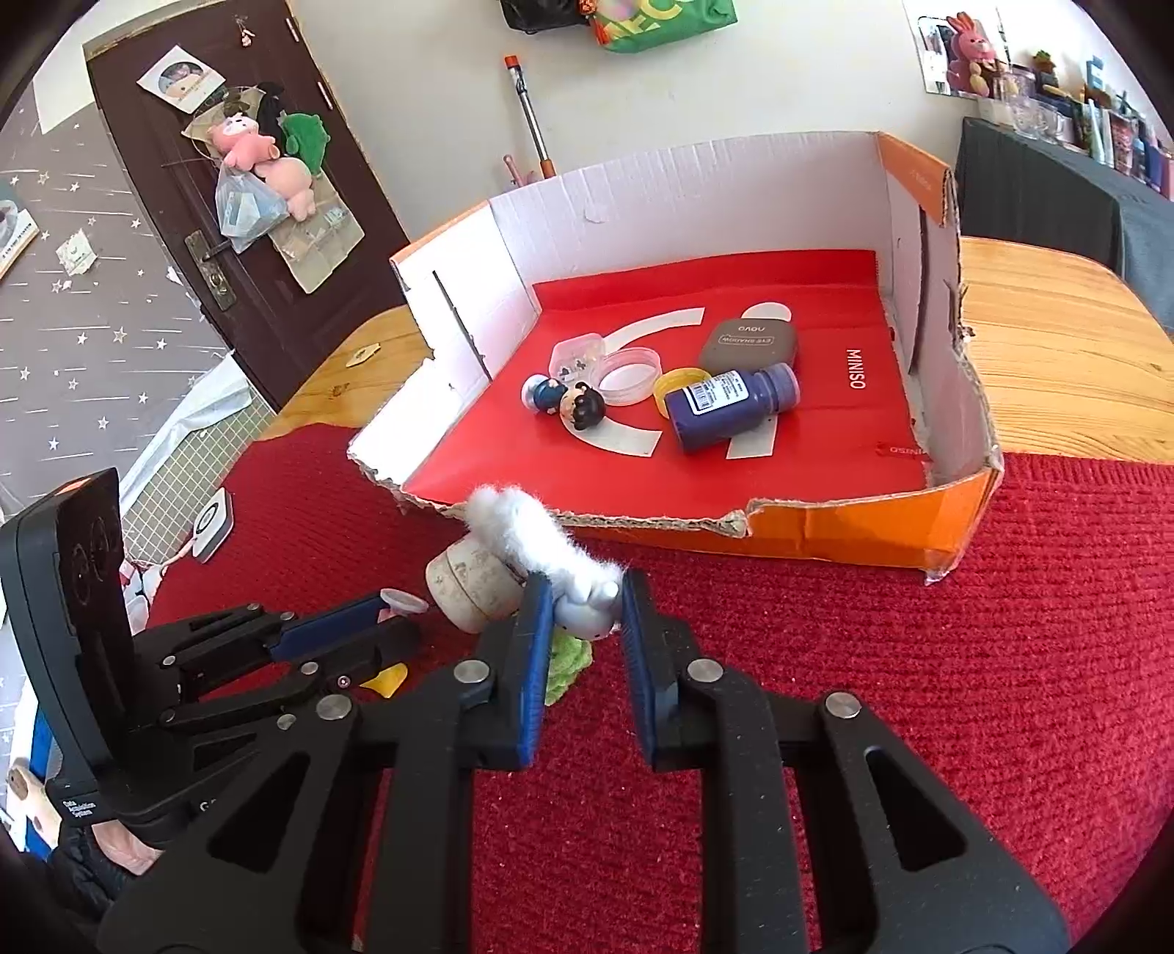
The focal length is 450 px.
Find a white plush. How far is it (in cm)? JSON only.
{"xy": [507, 518], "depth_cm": 13.0}
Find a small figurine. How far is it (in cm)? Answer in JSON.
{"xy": [580, 405], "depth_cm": 22.5}
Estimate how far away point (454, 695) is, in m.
0.068
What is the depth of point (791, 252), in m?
0.244
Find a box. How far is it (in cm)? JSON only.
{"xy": [825, 210], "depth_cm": 21.3}
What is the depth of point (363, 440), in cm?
22.7
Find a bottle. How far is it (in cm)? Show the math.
Location: (706, 412)
Edge pixels: (723, 373), (744, 430)
Size in the image = sqrt((744 - 723)^2 + (430 - 373)^2) = 61 px
Actual size: about 2.6 cm
Depth = focal length * actual size / size in the image = 450 * 2.6 / 61 = 19.2 cm
